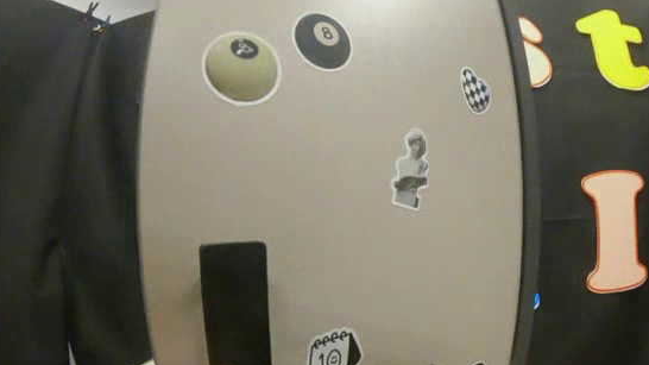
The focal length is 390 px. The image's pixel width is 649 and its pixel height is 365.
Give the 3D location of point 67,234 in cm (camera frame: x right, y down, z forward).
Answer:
(-66.3, 13.2, 83.6)

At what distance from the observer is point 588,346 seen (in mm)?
609

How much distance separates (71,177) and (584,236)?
1202 millimetres

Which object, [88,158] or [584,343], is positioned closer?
[584,343]

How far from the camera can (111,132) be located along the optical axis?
886 millimetres

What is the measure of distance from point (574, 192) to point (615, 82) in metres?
0.312

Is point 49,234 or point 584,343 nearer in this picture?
point 584,343

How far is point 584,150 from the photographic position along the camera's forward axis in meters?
0.671

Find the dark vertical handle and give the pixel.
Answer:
[239,352]

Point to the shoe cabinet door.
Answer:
(335, 174)

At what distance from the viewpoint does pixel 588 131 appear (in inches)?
26.39

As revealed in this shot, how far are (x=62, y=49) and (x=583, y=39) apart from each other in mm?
1343

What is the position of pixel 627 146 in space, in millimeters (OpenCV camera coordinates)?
(630, -108, 638)

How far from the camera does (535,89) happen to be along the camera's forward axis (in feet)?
2.348

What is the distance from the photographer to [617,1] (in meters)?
0.658

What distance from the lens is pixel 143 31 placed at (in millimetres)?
930

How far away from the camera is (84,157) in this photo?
2.852 feet

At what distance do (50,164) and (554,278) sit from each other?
3.979ft

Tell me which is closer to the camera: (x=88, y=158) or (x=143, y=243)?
(x=143, y=243)
